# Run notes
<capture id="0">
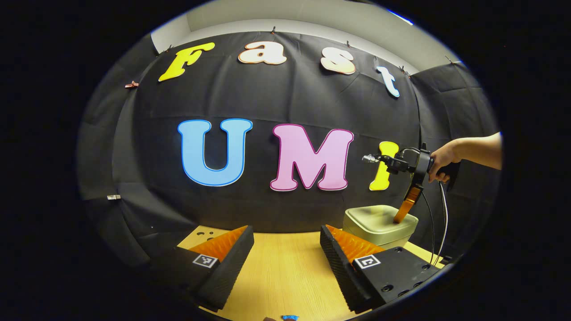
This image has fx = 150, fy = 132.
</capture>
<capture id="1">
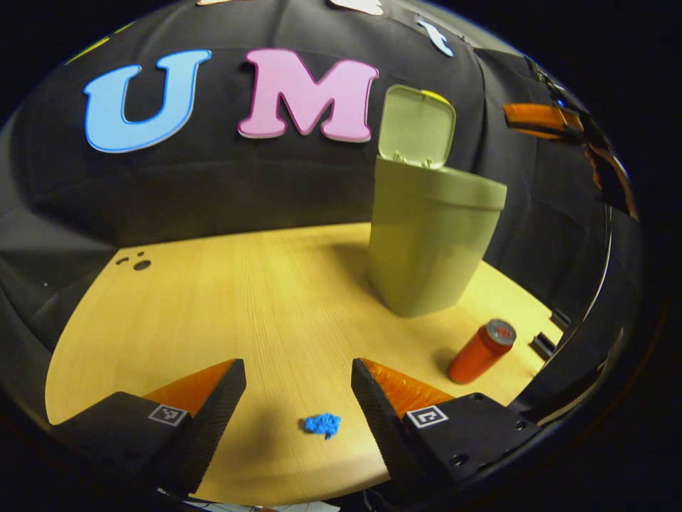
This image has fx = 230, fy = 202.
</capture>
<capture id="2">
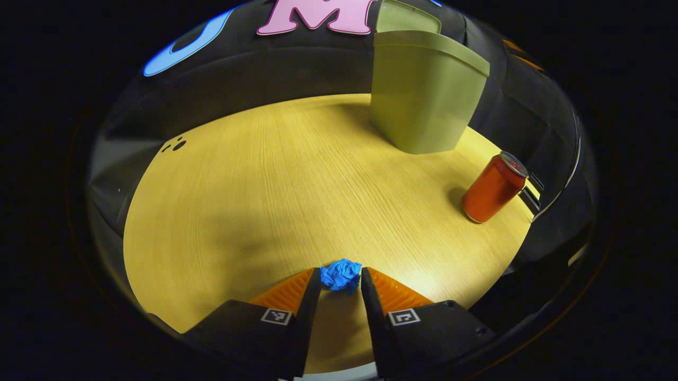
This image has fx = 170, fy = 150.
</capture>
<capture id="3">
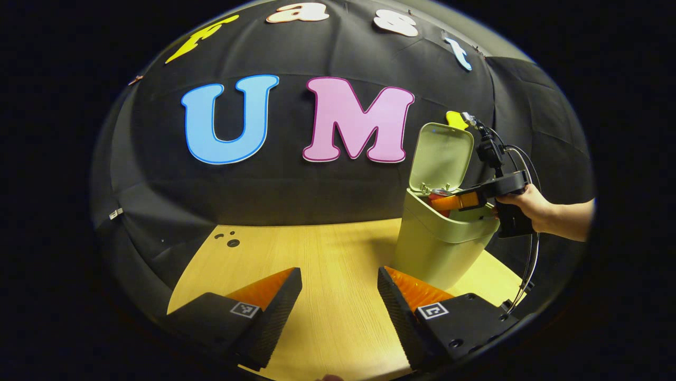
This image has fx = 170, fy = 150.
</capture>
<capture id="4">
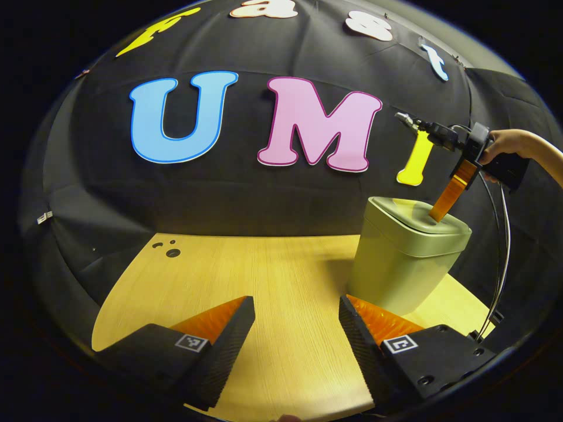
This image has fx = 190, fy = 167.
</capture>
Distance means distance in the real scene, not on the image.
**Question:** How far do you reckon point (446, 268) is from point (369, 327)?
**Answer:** 13.7 inches

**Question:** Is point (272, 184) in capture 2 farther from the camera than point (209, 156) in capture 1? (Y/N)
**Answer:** N

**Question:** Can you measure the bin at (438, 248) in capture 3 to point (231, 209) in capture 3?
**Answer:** 26.1 inches

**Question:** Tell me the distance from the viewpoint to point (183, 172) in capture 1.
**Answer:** 16.2 inches

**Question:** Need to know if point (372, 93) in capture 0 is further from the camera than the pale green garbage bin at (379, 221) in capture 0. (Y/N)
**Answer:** Y

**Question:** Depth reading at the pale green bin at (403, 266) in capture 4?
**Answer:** 10.4 inches

